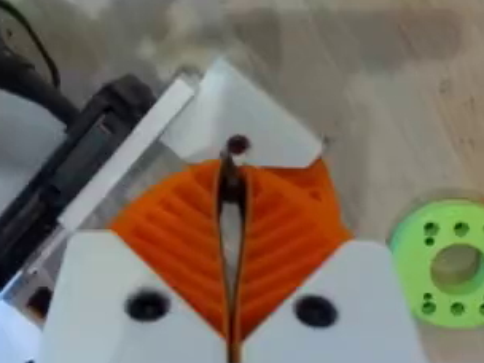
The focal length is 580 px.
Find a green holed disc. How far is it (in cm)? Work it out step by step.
Pixel: (456, 242)
Edges: (442, 200), (481, 323)
Size in pixels = √((481 - 442)² + (323 - 200)²) = 129 px
Physical size ≈ 9.1 cm
Depth = focal length · physical size / size in pixels = 580 · 9.1 / 129 = 40.9 cm
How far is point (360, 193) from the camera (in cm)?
40.9
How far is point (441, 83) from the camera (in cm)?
38.8
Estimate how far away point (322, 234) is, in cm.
14.0
